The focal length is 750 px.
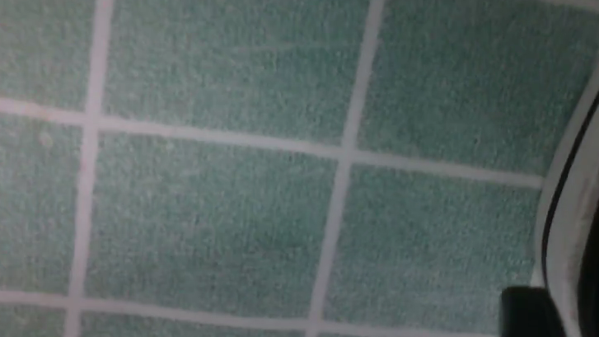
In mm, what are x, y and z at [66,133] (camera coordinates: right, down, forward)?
(-47, -7, 158)

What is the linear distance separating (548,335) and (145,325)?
103mm

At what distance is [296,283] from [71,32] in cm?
7.1

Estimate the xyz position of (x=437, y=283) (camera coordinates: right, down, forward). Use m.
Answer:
(0.032, 0.027, 0.173)

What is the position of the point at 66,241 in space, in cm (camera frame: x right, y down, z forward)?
(-4.9, 1.5, 16.5)

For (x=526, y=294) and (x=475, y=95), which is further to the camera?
(x=475, y=95)

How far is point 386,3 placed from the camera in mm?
152

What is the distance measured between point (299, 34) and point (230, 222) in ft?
0.143

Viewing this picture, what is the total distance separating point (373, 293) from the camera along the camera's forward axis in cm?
17.3

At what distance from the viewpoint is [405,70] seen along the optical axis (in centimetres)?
15.7

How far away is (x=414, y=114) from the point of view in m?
0.160

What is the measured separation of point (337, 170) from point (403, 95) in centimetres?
2.2

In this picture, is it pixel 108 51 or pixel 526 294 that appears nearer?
pixel 526 294

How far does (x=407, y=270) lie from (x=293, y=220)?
29 mm

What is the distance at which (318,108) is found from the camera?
0.158m

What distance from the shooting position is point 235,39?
0.153 m

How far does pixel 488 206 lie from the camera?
16.7 cm

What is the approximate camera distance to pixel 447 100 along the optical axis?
15.9 cm

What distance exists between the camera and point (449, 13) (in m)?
0.153

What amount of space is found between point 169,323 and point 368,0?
8.4 cm
